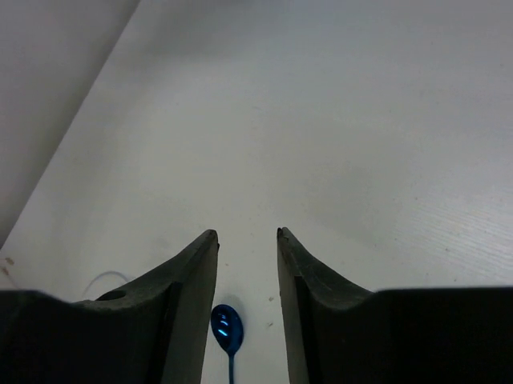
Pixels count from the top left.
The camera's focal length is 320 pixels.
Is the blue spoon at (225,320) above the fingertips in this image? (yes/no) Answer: No
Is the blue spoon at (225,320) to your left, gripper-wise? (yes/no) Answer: Yes
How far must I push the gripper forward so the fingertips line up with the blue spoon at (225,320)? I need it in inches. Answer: 1.3
